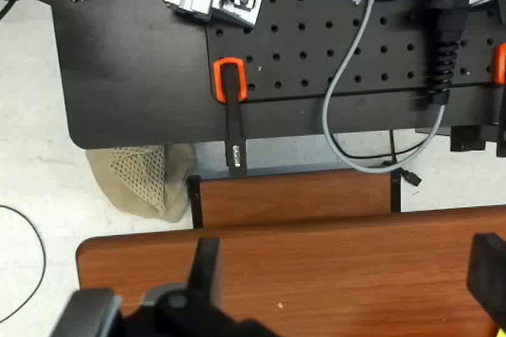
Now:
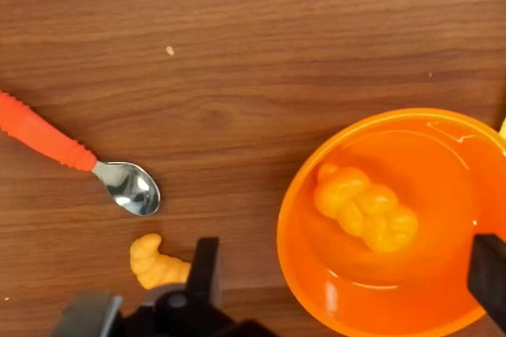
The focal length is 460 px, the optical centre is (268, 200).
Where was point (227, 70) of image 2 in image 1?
[318, 319]
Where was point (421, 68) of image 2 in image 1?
[440, 318]
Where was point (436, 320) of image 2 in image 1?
out of view
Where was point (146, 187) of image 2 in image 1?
out of view
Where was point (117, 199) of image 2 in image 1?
out of view
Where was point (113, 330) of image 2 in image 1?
on the gripper
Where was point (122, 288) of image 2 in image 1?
out of view
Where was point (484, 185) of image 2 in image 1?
out of view
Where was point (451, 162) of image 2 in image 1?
out of view
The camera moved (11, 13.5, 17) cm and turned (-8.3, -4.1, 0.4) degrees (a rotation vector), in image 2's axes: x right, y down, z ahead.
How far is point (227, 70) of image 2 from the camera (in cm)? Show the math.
In image 1: (318, 319)
Lens distortion: small
Without the rotation = (318, 319) rotated by (8.3, 4.1, -0.4) degrees = (351, 250)
Disparity in y = 250 − 70 = 180 px
Pixels from centre = 250 − 200 = 50 px
Depth = (focal length × move down − pixels from centre × move ahead) ÷ disparity = (460 × 13.5 − 50 × 17) ÷ 180 = (6210 − 850) ÷ 180 = 5360 ÷ 180 = 29.8 cm
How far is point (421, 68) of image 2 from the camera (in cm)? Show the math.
In image 1: (440, 318)
Lens distortion: small
Without the rotation = (440, 318) rotated by (8.3, 4.1, -0.4) degrees = (474, 250)
Disparity in y = 250 − 68 = 182 px
Pixels from centre = 250 − 200 = 50 px
Depth = (focal length × move down − pixels from centre × move ahead) ÷ disparity = (460 × 13.5 − 50 × 17) ÷ 182 = (6210 − 850) ÷ 182 = 5360 ÷ 182 = 29.5 cm
